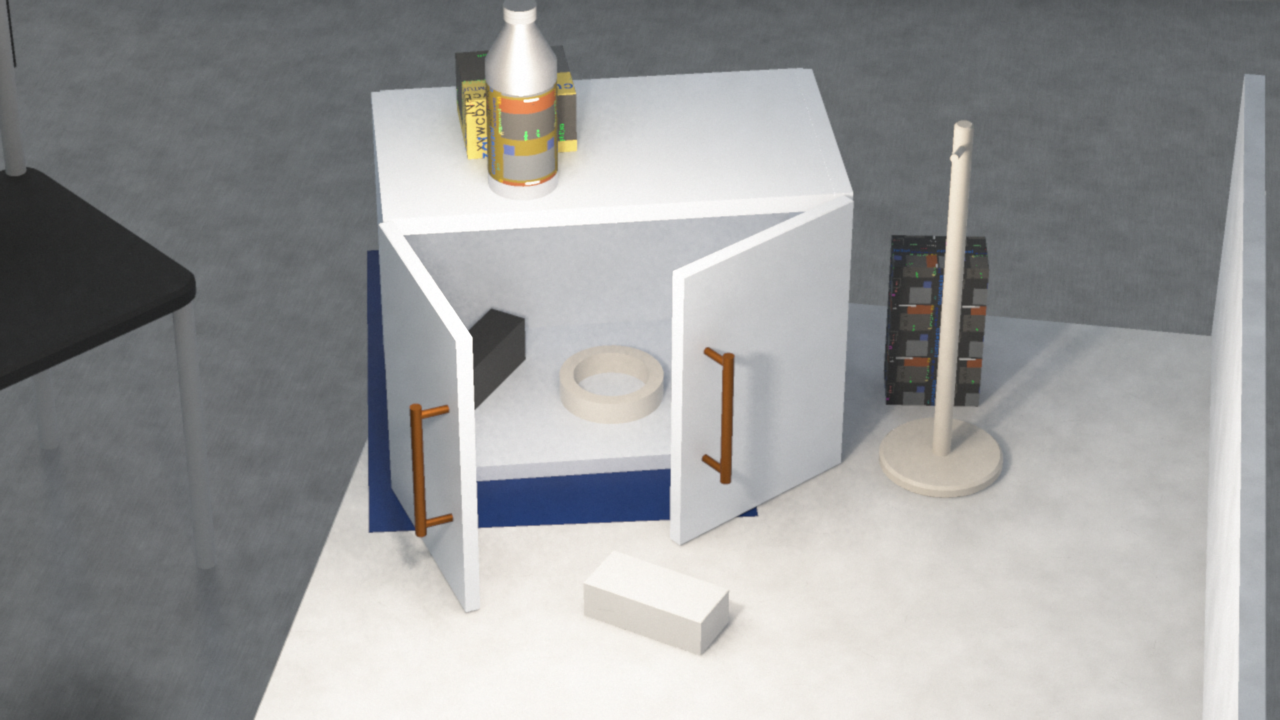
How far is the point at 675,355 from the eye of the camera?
9.382ft

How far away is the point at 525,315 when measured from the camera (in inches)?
127.65

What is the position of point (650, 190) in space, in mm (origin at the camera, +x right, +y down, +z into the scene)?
(10, -157, 2927)

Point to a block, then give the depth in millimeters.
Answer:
(495, 351), 3134 millimeters

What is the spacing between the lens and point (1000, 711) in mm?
2780

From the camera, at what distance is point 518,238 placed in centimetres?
318.9

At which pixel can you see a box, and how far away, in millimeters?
(656, 602), 2843 millimeters

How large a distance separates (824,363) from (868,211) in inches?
84.94

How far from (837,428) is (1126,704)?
0.428m

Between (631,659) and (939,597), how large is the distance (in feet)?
0.976

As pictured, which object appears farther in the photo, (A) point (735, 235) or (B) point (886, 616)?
(A) point (735, 235)

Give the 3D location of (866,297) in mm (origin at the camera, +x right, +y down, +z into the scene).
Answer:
(352, -97, 4917)

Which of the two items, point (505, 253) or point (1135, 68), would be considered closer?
point (505, 253)

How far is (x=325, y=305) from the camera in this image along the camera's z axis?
16.050 ft

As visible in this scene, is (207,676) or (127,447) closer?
(207,676)

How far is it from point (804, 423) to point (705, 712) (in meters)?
0.358

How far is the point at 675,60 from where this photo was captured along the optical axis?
5.546 meters

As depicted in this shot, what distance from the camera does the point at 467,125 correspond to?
2.951 metres

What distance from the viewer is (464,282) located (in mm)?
3211
